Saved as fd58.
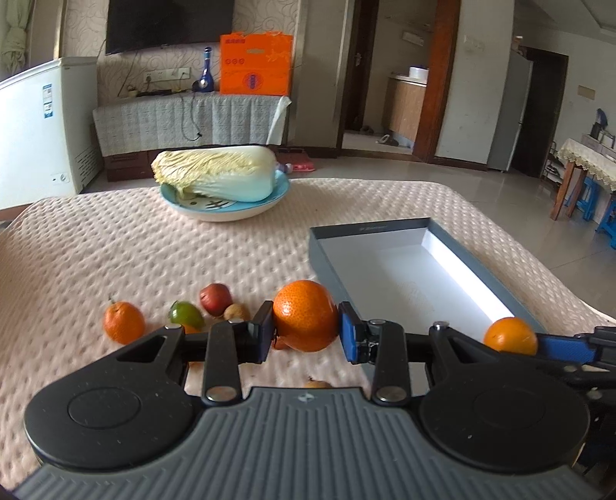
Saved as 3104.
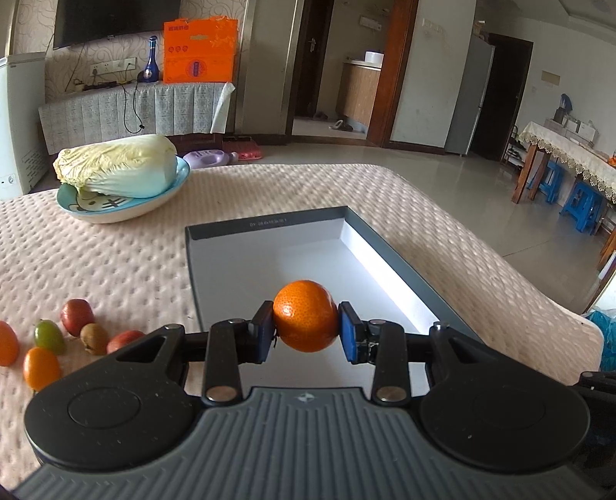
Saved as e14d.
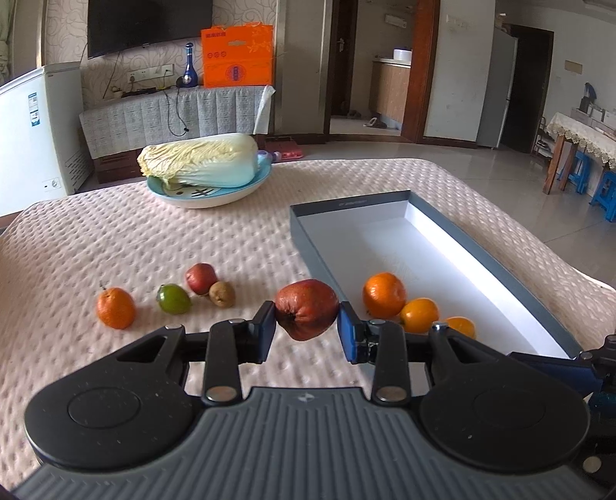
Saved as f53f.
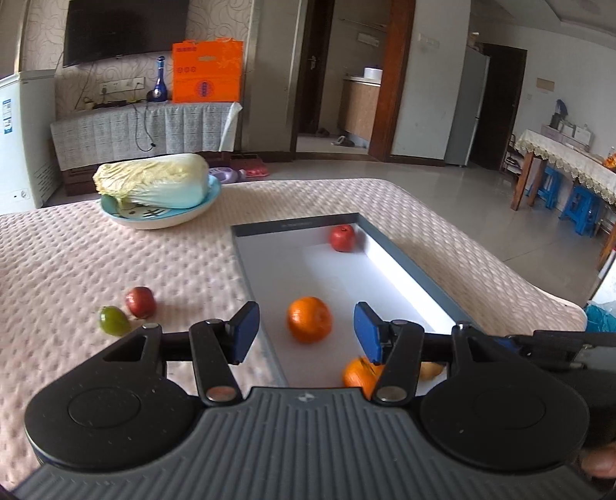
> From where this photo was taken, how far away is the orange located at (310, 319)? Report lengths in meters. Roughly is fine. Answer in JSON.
{"answer_m": 0.2}
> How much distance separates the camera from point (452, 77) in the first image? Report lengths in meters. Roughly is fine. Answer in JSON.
{"answer_m": 2.0}
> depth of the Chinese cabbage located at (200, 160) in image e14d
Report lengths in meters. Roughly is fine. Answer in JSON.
{"answer_m": 0.4}
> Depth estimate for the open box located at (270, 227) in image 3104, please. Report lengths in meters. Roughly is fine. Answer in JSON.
{"answer_m": 0.3}
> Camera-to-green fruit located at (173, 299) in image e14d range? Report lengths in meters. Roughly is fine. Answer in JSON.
{"answer_m": 0.2}
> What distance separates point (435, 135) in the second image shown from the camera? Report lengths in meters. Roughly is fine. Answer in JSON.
{"answer_m": 2.7}
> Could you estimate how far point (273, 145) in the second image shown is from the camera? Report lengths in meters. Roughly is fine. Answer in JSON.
{"answer_m": 2.1}
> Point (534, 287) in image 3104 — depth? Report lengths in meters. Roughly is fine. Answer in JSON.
{"answer_m": 0.3}
